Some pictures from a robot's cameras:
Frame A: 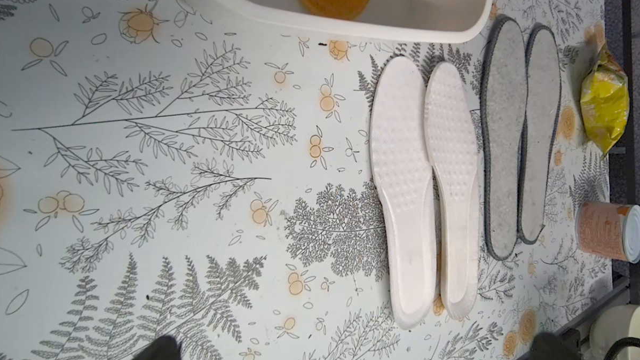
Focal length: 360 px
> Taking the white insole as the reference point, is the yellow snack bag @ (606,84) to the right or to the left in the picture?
right
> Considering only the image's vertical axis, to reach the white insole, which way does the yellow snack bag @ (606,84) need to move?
down
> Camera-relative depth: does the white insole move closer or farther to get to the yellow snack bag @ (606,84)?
farther
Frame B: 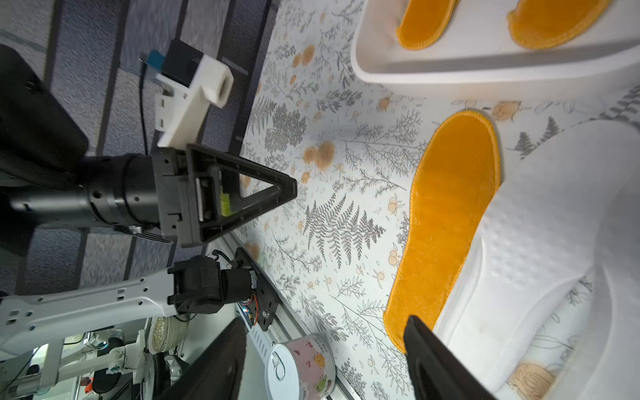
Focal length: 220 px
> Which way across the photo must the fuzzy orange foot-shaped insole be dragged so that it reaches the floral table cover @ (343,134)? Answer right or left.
left
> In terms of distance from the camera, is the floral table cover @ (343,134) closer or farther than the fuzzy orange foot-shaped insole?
farther
